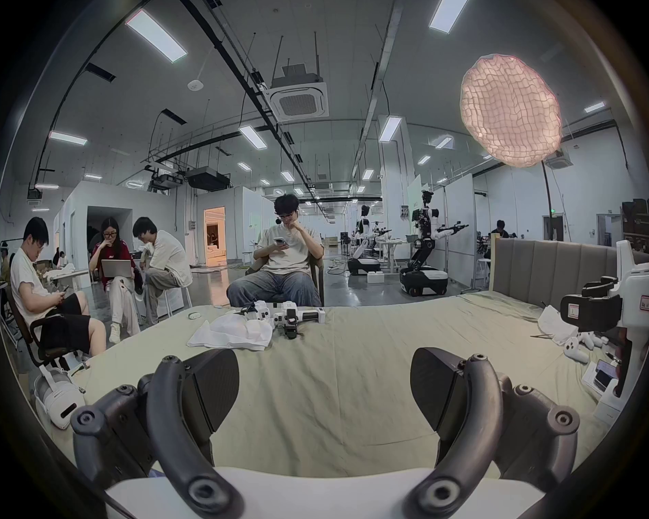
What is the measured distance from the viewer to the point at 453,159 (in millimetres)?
6069

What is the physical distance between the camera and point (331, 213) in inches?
293.98

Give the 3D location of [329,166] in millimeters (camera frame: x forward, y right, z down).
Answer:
(7493, 199, -3861)

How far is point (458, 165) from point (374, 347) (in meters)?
8.888

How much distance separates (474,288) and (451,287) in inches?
15.26

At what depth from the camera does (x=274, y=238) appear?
1.647m

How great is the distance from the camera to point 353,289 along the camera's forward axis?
3.156 metres

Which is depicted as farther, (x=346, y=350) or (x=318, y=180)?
(x=318, y=180)

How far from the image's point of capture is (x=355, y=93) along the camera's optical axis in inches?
155.99

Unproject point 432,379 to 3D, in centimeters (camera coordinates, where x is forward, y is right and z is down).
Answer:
(7.2, 5.2, 5.7)

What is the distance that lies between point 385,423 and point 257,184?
851.5cm

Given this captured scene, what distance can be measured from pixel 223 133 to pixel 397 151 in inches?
216.36

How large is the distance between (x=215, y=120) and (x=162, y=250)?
15.587ft

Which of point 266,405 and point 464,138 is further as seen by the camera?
point 464,138

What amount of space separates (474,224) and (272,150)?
6621mm

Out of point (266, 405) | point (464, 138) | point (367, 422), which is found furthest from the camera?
point (464, 138)

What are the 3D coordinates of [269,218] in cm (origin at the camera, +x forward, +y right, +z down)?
(803.1, -237.2, -175.6)

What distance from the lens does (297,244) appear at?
1.607 m

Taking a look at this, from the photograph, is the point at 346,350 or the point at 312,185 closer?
the point at 346,350

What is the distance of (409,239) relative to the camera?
352.2 centimetres

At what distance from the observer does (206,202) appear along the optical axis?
655.0 centimetres

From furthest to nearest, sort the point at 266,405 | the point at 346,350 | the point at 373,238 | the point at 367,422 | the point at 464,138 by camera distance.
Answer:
the point at 464,138, the point at 373,238, the point at 346,350, the point at 266,405, the point at 367,422

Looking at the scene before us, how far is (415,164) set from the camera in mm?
6331
